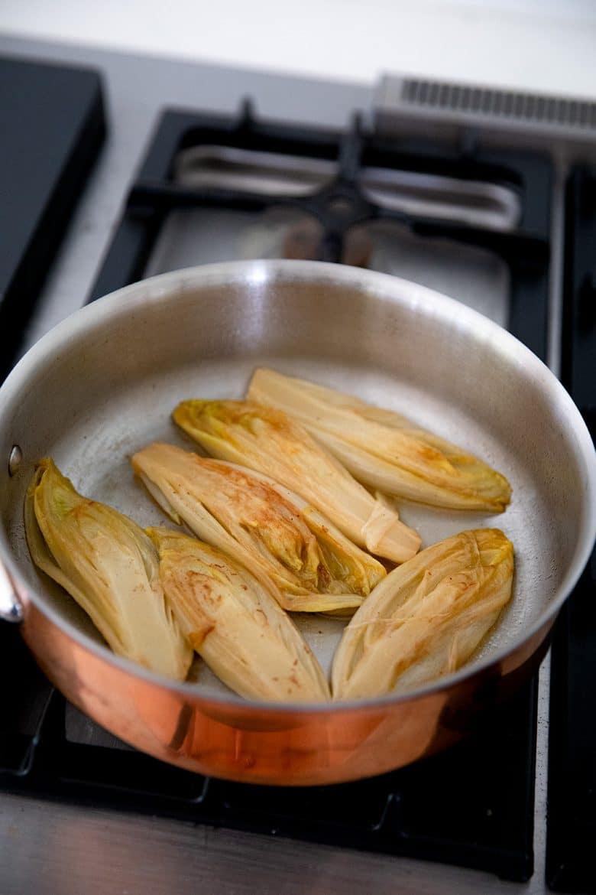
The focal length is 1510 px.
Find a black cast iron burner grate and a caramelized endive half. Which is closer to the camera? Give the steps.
Black cast iron burner grate: at (344, 198), depth ~ 81.5 cm
Caramelized endive half: at (384, 446), depth ~ 71.5 cm
Comparison: 71.5 < 81.5
Closer to the camera: caramelized endive half
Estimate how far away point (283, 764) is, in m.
0.57
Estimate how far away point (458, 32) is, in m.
0.98
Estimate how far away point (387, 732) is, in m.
0.56
